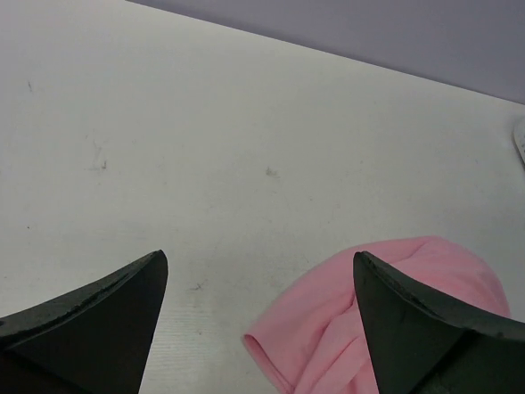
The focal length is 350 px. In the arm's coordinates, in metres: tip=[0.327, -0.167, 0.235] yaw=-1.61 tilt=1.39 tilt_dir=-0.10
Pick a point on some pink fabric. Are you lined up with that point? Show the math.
Pink fabric: at (307, 342)
Where the gripper would land if lowered vertically: (196, 339)
Error right in the image ≈ 0.106 m
Error up in the image ≈ 0.001 m
Image right, in the arm's axes = (cos(yaw), sin(yaw)) = (cos(-1.61), sin(-1.61)) = (-0.039, -0.999)
Image up, in the arm's axes = (-sin(yaw), cos(yaw)) = (0.999, -0.039)
Move = error right · image right + error up · image up = 0.106 · (-0.039, -0.999) + 0.001 · (0.999, -0.039) = (-0.003, -0.106) m
Target = tip + move = (0.327, -0.167) + (-0.003, -0.106) = (0.324, -0.273) m
Distance to move = √((-0.003)² + (-0.106)²) = 0.106 m
Lined up (within 0.02 m)? 0.106 ≥ 0.02, so no
